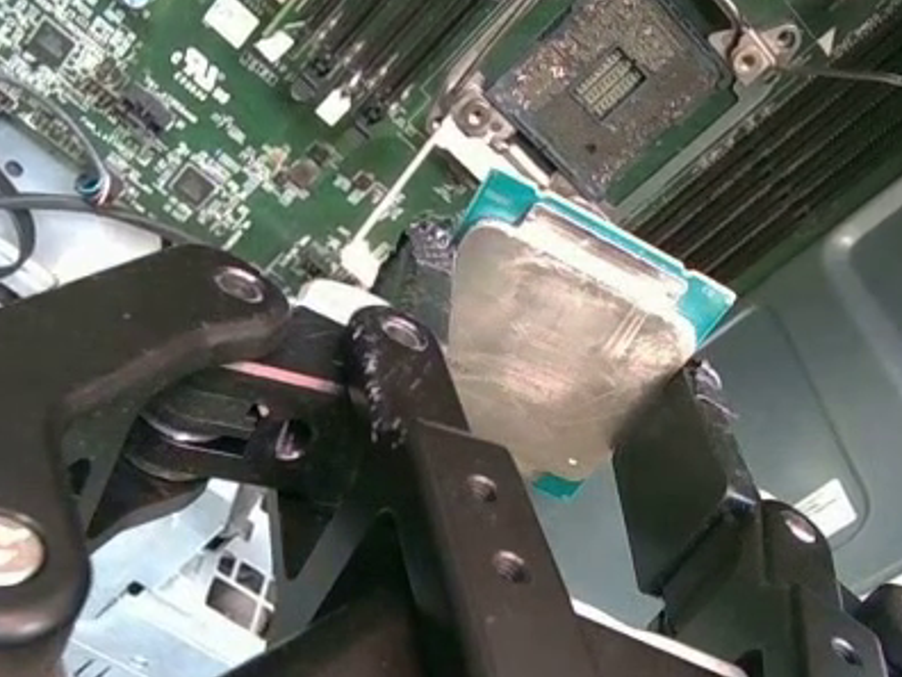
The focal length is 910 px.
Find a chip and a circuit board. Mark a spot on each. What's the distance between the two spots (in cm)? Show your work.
Chip: at (620, 71), depth ≈ 27.7 cm
Circuit board: at (215, 105), depth ≈ 28.7 cm
Offset in the image plane ≈ 12.8 cm
Depth offset = 28.7 − 27.7 = 1.0 cm
Distance = √(offset in the image plane² + depth offset²) = √(12.8² + 1.0²) = 12.8 cm
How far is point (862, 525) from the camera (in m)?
0.23
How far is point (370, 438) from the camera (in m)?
0.10
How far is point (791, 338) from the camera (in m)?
0.29
